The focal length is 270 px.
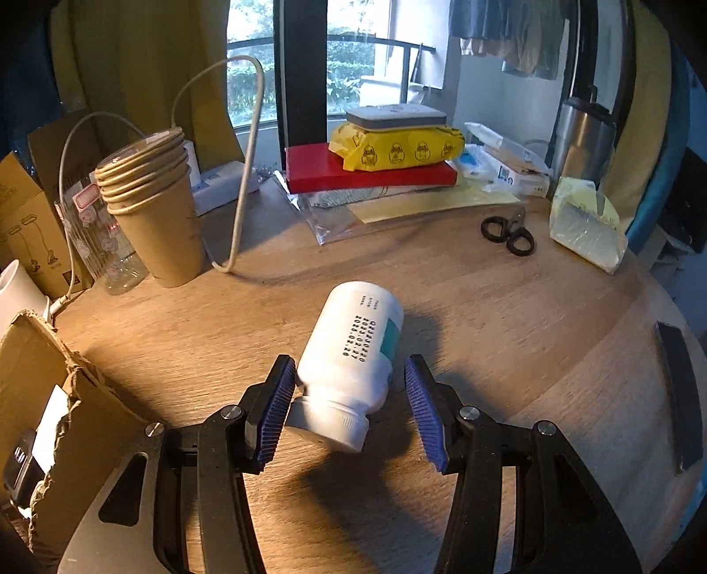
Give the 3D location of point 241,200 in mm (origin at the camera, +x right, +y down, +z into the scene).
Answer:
(-53, -44, 123)

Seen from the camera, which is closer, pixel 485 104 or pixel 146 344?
pixel 146 344

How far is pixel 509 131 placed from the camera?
66.67 inches

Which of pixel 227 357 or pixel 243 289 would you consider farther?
pixel 243 289

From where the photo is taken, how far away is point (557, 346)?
14.9cm

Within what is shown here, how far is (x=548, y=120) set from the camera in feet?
4.36

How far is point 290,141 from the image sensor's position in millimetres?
382

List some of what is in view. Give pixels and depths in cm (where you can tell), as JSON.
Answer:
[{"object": "white pill bottle", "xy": [353, 348], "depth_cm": 11.1}, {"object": "red box", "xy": [371, 175], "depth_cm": 24.7}, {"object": "steel flask", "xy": [583, 137]}]

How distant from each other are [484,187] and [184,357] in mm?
341

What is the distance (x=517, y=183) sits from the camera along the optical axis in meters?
0.29

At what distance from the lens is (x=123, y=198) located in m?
0.12

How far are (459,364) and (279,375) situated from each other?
0.342 ft

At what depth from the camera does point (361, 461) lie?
11.2 centimetres

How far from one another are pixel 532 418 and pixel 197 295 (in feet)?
0.79

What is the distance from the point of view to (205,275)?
199 mm

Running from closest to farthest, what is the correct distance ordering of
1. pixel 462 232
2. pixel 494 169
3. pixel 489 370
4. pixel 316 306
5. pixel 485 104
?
1. pixel 489 370
2. pixel 316 306
3. pixel 462 232
4. pixel 494 169
5. pixel 485 104

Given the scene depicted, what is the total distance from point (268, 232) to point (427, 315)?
0.515 feet

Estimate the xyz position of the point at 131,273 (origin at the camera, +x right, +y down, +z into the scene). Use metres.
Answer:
(-0.194, -0.014, 0.186)
